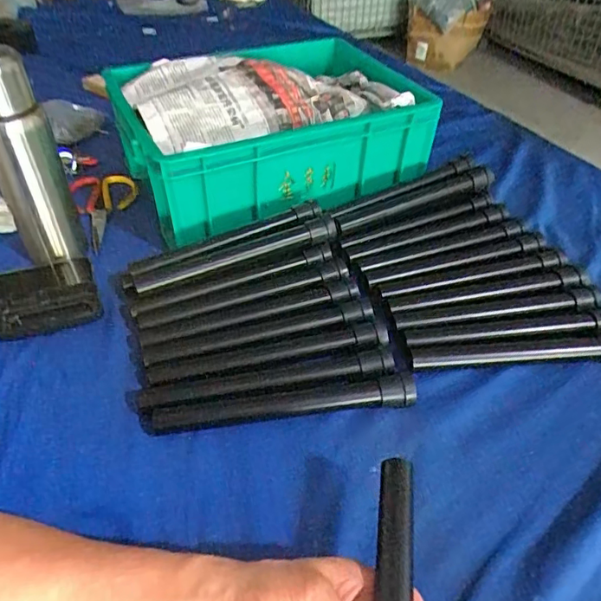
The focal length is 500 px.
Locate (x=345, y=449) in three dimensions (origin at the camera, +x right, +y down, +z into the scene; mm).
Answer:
(40, 134, 452)

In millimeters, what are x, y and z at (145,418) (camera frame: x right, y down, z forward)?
(-144, 110, 465)

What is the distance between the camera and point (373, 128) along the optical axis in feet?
2.144

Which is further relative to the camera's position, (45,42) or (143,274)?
(45,42)

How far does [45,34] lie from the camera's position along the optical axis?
3.286 ft

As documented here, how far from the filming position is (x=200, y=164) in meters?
0.566

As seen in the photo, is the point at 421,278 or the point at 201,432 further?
the point at 421,278

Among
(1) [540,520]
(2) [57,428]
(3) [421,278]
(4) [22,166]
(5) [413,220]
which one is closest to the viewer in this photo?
(1) [540,520]

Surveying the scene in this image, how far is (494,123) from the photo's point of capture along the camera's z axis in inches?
36.19

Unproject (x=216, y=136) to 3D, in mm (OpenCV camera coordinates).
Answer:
(-106, -208, 635)

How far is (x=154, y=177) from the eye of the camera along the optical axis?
1.857 feet

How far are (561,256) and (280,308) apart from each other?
1.174 ft

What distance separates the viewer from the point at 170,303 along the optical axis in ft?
1.841

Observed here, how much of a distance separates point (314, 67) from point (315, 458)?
657mm

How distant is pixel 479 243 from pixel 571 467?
0.300 meters

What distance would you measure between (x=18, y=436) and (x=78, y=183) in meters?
0.430

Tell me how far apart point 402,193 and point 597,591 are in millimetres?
483

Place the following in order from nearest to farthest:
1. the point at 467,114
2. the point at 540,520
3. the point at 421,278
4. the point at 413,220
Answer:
the point at 540,520
the point at 421,278
the point at 413,220
the point at 467,114

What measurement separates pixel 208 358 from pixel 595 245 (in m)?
0.547

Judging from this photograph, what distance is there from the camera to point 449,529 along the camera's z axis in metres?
0.407

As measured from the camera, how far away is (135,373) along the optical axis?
19.71 inches

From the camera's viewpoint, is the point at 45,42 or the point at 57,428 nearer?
the point at 57,428

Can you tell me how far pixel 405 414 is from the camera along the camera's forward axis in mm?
478
